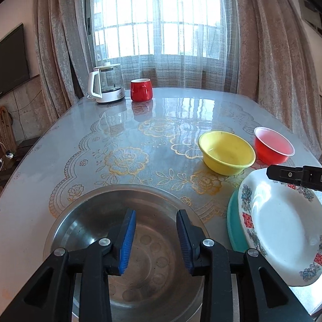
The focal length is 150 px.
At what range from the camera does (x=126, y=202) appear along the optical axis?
18.1 cm

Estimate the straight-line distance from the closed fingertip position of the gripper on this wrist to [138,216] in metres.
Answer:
0.07

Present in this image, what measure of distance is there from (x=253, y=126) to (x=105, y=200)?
0.50 m

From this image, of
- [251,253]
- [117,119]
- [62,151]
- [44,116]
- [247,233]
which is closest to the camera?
[251,253]

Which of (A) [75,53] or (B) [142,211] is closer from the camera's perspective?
(B) [142,211]

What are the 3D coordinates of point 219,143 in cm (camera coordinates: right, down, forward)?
(12.8, -4.1, 31.7)

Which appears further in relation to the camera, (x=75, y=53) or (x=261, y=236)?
(x=75, y=53)

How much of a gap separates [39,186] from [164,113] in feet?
1.36

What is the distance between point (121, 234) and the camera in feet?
0.26

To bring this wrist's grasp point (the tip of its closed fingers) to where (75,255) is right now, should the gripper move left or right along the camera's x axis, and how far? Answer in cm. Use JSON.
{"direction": "left", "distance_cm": 4.2}

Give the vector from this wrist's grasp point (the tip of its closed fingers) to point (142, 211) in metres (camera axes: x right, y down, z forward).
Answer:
(-0.019, 0.018, 0.055)

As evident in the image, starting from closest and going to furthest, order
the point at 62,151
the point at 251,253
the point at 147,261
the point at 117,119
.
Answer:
the point at 251,253, the point at 147,261, the point at 62,151, the point at 117,119

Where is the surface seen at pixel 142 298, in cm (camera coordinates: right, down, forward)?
(-1.9, 15.3, 11.7)

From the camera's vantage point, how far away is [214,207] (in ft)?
0.71

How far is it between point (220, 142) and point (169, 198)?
209mm

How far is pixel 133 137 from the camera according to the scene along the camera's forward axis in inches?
14.50

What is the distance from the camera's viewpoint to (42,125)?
3.738 ft

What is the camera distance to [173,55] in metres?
0.86

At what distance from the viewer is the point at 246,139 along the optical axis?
0.37m

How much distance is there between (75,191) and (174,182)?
178 mm

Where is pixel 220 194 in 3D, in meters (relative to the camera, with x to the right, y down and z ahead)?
(0.100, 0.055, 0.235)

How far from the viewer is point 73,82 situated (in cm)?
80.5

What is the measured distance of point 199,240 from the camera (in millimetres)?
77

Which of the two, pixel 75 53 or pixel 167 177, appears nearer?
pixel 167 177

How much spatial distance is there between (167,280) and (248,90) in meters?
1.14

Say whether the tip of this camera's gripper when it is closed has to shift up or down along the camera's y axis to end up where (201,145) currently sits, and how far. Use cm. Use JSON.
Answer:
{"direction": "up", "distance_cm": 7.4}

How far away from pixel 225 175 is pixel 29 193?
1.329 ft
